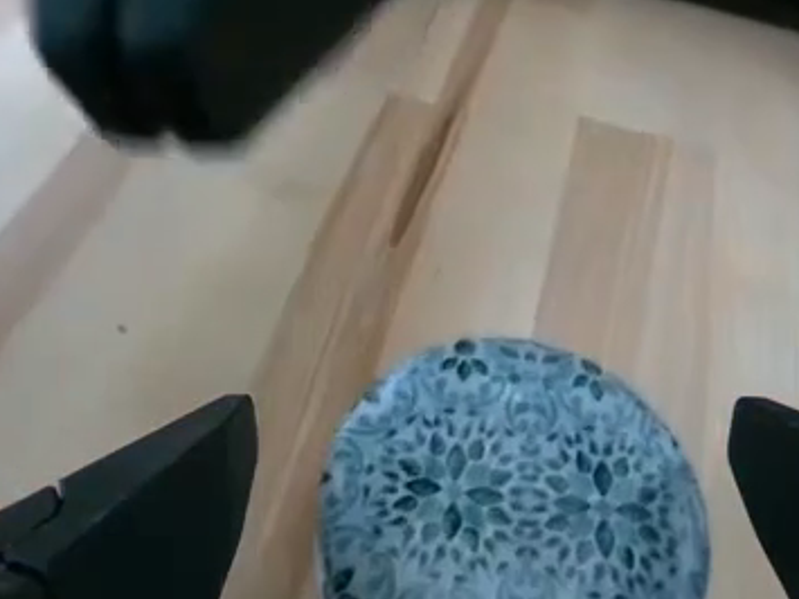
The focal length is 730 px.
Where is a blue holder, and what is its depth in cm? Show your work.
Pixel: (516, 507)
Endpoints: (322, 517), (705, 517)
Apparent size = 705 - 322 = 383 px
True size ≈ 6.1 cm
Distance = focal length × true size / apparent size = 730 × 6.1 / 383 = 11.6 cm
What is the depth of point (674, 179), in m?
0.221
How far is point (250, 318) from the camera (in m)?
0.175
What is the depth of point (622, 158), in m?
0.223
